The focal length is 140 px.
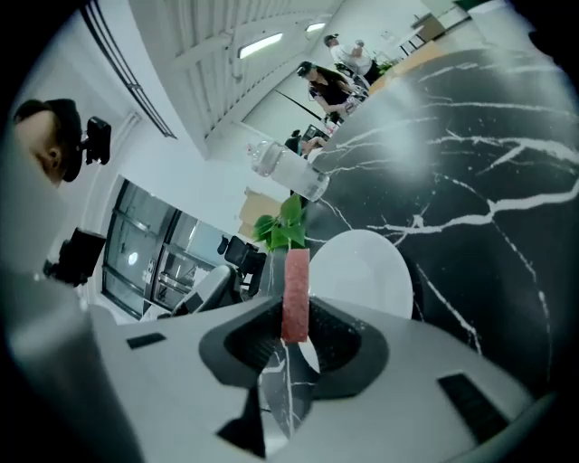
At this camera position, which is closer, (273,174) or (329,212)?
(329,212)

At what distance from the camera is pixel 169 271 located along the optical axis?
2.562 m

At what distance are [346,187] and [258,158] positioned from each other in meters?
0.184

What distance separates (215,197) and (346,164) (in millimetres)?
2975

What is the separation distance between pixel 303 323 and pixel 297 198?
292 millimetres

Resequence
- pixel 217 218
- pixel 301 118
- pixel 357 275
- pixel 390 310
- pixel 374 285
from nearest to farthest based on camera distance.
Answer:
pixel 390 310
pixel 374 285
pixel 357 275
pixel 217 218
pixel 301 118

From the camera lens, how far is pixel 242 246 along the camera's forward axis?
196.6cm

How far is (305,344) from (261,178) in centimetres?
310.9

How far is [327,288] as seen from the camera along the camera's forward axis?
161mm

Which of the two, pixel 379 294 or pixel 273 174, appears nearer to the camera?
pixel 379 294

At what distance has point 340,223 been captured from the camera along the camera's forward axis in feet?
0.648

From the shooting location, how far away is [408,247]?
94 millimetres

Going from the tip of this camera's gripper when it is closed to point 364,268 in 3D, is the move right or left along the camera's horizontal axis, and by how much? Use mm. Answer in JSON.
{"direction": "right", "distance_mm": 75}

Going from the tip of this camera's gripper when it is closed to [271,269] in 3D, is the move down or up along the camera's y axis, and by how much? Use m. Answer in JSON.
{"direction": "down", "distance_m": 0.068}

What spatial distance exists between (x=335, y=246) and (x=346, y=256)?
2.4cm

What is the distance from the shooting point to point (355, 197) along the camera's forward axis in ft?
0.619

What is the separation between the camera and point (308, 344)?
12.8 cm

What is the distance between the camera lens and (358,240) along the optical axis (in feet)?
0.454

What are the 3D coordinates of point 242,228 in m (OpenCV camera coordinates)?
(-1.076, -0.050, 2.743)

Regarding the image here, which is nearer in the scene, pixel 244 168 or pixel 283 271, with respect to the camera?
pixel 283 271

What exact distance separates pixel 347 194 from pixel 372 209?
0.231 feet

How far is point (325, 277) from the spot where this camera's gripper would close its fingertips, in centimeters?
8.0

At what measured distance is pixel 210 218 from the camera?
8.548 feet

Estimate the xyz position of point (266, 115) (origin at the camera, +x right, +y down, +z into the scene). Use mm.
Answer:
(-753, -3088, 2979)

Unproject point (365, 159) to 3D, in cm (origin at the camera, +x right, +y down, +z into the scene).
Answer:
(12.2, -12.2, 20.3)

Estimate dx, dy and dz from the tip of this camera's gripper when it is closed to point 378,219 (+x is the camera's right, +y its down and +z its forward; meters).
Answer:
(0.099, -0.066, 0.029)

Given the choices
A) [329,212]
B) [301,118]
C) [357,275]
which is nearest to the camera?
[357,275]
